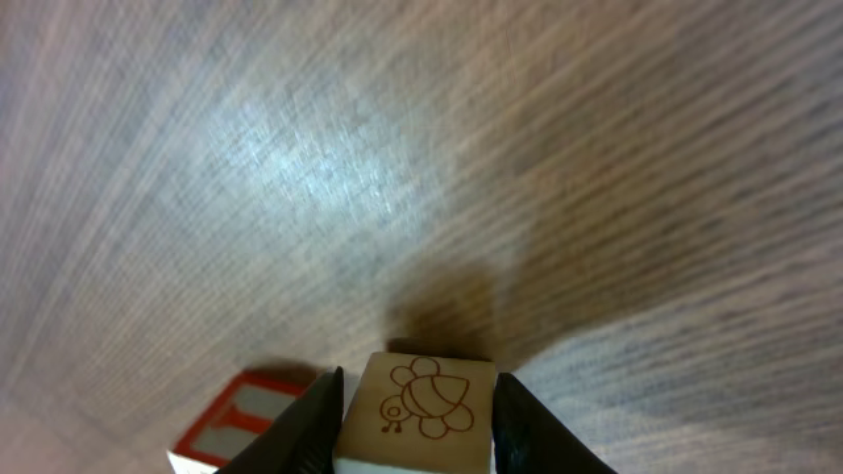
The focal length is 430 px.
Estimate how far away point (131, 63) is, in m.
0.09
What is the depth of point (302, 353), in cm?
12.1
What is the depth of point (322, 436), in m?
0.08
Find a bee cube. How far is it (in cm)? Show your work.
Position in the image: (416, 427)
Edges: (347, 412), (491, 421)
Apparent size = sqrt((491 - 347)^2 + (421 - 412)^2) = 144 px
True size ≈ 2.9 cm
Distance = focal length * true size / apparent size = 430 * 2.9 / 144 = 8.7 cm
